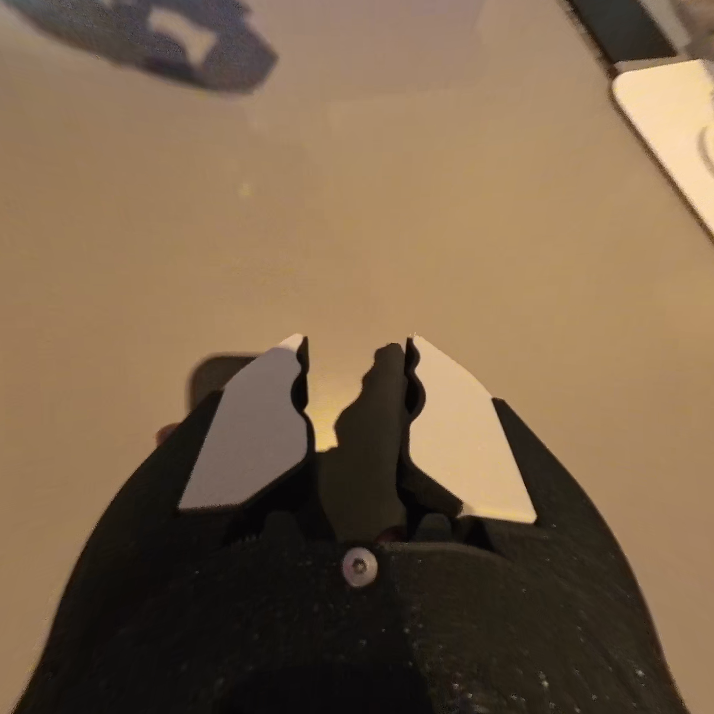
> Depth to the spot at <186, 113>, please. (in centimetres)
17.6 centimetres.
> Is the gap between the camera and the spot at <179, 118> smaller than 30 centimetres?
Yes.
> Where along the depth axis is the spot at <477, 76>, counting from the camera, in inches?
9.1 inches.
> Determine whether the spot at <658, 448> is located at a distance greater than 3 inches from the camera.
Yes.
